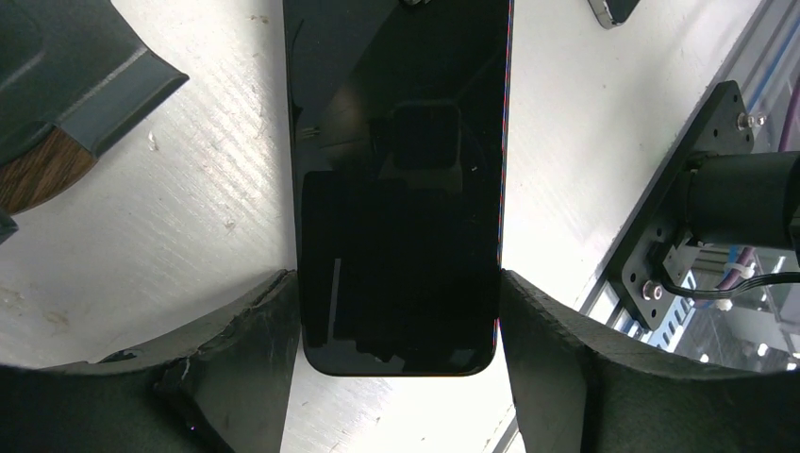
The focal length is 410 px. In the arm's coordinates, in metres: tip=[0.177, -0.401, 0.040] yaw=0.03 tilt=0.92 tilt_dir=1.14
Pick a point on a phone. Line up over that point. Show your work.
Phone: pixel (401, 189)
Where the gripper would land: (401, 281)
Error right in the image ~ -0.002 m
Error up in the image ~ 0.033 m
Image right, in the arm's axes = (cos(yaw), sin(yaw)) = (cos(0.03), sin(0.03)) = (1.000, 0.030)
Image up, in the arm's axes = (-sin(yaw), cos(yaw)) = (-0.030, 1.000)
Move = error right * image right + error up * image up = -0.002 * (1.000, 0.030) + 0.033 * (-0.030, 1.000) = (-0.003, 0.033) m
Goal = tip + move = (0.177, -0.401) + (-0.003, 0.033) = (0.174, -0.368) m
Distance to move = sqrt((-0.003)**2 + 0.033**2) = 0.033 m
Lined up to begin with (within 0.02 m)? 0.033 >= 0.02, so no
